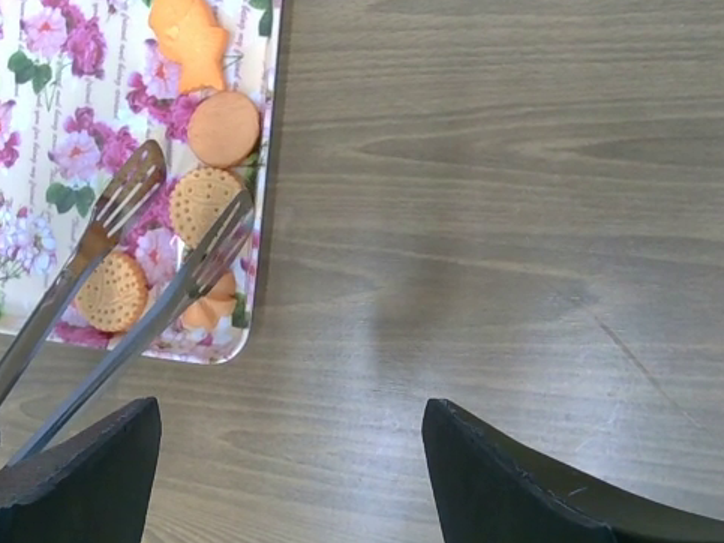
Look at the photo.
To drag the flowered tray near [68, 84] toward the centre of the photo, which way should it be pulled, left or right? right
If you push the orange dotted cookie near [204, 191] sideways from its right side, as seen from the camera, does it move toward the gripper or away from the gripper? away from the gripper
Splitting the photo down the middle, which half would be wrong to throw away if the orange dotted cookie is needed, right or left? left
To retreat from the flowered tray near [68, 84], should a gripper at the image's centre head right or left in the picture? right
